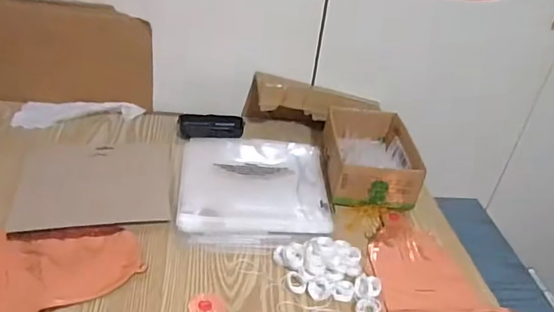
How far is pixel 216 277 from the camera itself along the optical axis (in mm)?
554

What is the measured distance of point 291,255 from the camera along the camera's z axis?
57.8 cm

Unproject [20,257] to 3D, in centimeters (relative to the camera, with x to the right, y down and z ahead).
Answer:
(-29.3, 11.6, 53.8)

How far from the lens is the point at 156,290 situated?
528 mm

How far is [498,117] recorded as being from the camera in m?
0.982

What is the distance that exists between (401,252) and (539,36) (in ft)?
1.826

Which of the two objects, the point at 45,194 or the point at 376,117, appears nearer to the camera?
the point at 45,194

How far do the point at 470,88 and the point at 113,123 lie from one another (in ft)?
2.365

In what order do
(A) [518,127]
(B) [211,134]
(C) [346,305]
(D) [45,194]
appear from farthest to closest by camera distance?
(A) [518,127], (B) [211,134], (D) [45,194], (C) [346,305]

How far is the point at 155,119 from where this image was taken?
0.839 metres

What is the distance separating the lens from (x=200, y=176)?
69.8cm

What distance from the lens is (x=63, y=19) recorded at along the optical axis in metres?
0.774

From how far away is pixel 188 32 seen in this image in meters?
0.798

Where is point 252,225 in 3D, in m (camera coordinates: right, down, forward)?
(-0.034, 0.095, 0.643)

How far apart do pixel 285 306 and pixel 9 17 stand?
63.5cm

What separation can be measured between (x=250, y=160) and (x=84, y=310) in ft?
1.167

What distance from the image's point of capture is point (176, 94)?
33.51 inches

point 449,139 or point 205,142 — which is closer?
point 205,142

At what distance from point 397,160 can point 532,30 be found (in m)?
0.394

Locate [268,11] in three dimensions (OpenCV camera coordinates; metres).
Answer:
(-0.014, -0.247, 0.803)

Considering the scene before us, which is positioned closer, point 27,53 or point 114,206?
point 114,206

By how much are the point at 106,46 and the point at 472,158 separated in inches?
30.69

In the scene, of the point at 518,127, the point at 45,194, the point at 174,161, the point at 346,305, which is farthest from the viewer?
the point at 518,127
